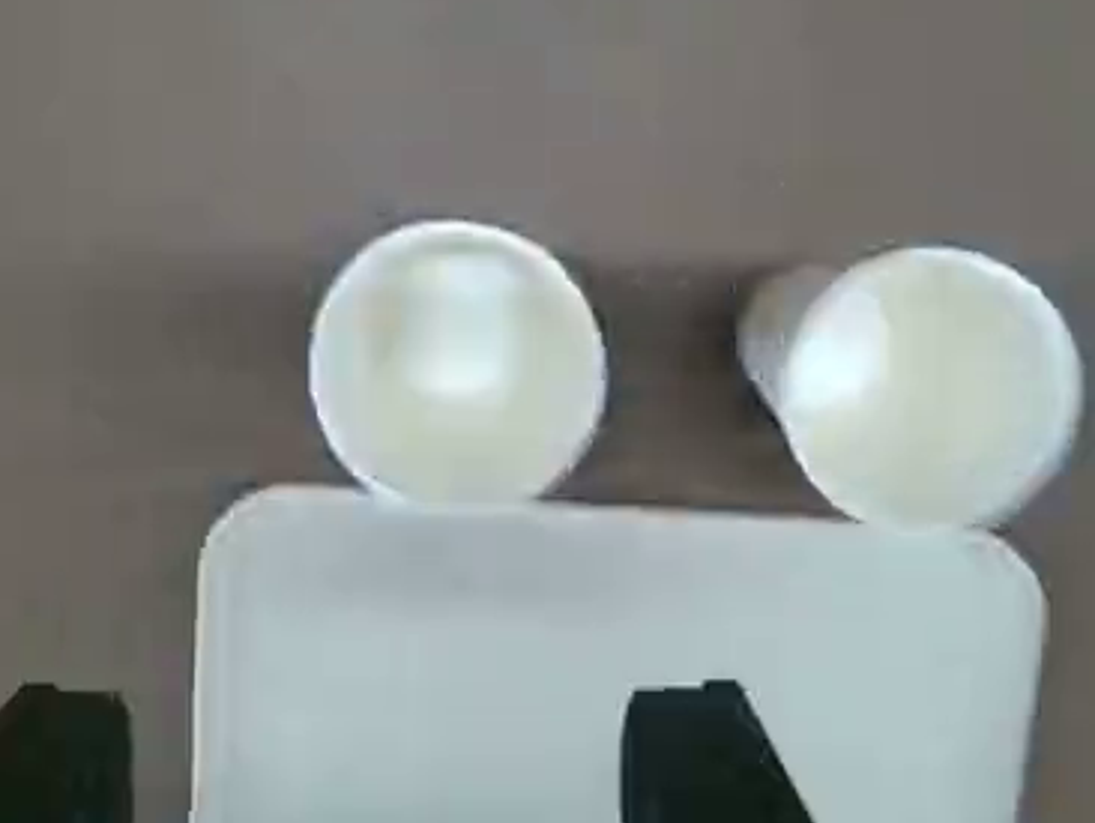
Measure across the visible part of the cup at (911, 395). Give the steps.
True size ~ 7.7 cm
Endpoints: (911, 249), (911, 525)
Size in the image = 525 - 249 = 276 px
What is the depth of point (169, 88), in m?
0.40
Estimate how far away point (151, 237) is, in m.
0.41
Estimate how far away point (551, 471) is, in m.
0.32
